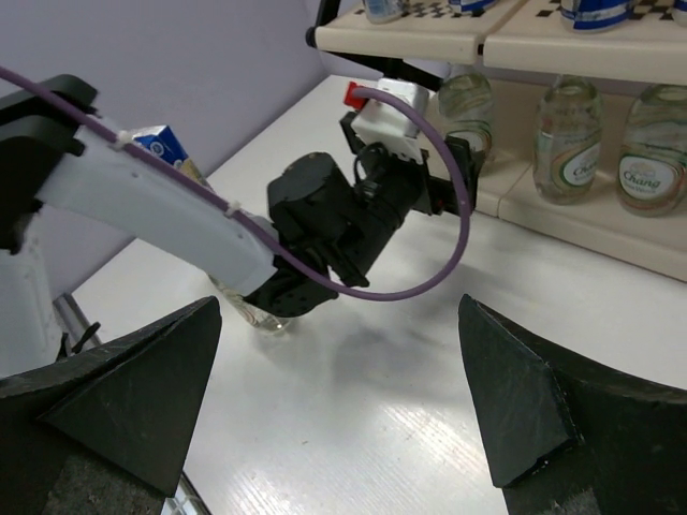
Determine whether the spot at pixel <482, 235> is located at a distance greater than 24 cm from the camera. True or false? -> True.
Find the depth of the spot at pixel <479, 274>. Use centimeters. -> Approximately 49.2 cm.
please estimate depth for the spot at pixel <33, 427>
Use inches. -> Approximately 2.6 in.
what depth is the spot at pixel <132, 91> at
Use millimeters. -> Approximately 706 mm.
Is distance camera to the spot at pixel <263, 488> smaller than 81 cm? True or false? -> True.
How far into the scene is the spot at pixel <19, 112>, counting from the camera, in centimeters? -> Approximately 27.5 cm.
